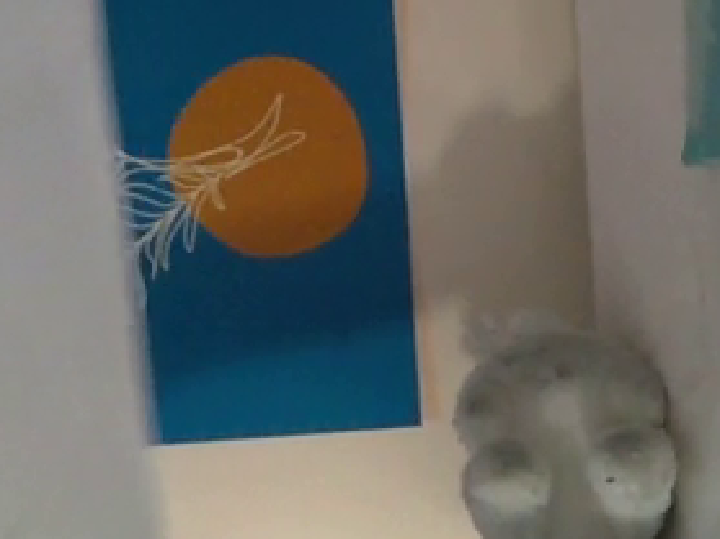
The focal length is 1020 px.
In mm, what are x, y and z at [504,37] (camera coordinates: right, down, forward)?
(118, -191, 824)

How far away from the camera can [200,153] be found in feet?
2.673

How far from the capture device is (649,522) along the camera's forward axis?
609 mm

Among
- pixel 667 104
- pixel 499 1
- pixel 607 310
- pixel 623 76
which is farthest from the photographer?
pixel 499 1

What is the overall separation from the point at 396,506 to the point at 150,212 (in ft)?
1.015

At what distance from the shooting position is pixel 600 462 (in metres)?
0.592

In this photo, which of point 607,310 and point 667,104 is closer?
point 667,104

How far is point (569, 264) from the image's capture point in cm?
83.4

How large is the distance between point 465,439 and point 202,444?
0.264m

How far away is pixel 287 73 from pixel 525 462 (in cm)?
38.2

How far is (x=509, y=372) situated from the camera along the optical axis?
652mm

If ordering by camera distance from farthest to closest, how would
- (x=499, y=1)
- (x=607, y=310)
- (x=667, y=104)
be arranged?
(x=499, y=1) → (x=607, y=310) → (x=667, y=104)

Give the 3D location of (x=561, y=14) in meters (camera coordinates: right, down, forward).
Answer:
(0.166, -0.211, 0.825)

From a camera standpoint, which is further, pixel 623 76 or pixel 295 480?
pixel 295 480

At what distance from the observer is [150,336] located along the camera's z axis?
2.688 ft

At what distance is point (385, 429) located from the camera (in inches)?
32.77

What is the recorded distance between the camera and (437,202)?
0.827 m

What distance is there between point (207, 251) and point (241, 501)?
20.3 centimetres

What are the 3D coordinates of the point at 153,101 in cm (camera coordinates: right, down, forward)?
(-16.7, -13.6, 81.1)

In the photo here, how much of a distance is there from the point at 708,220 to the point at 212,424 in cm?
44.2

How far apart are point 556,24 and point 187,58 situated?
0.303 meters

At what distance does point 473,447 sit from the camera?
0.638 m
